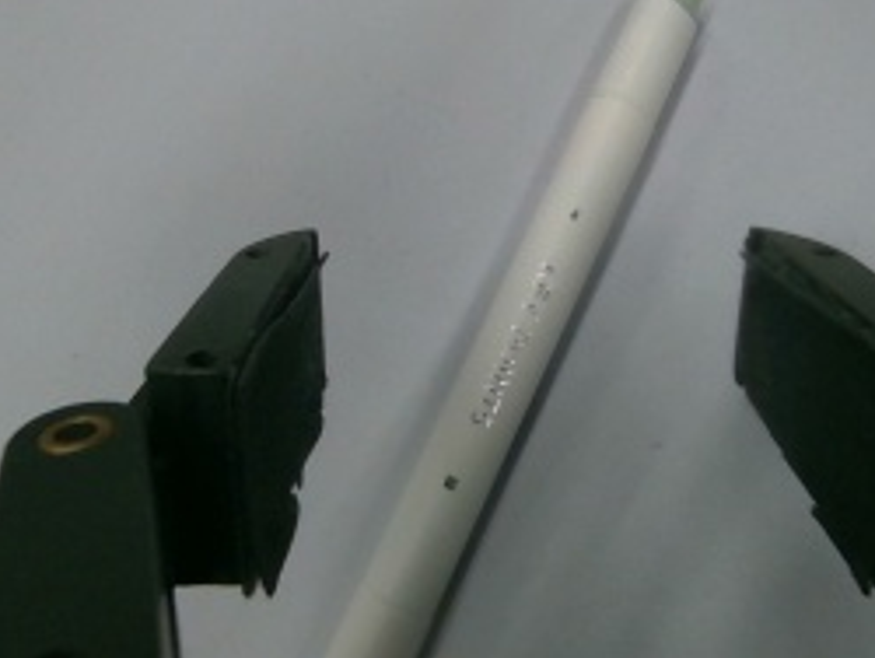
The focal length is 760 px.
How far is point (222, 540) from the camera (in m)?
0.070
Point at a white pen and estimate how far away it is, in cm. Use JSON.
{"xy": [533, 330], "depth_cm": 12.4}
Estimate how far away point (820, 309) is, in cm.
8.0
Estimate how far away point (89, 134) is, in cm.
17.7
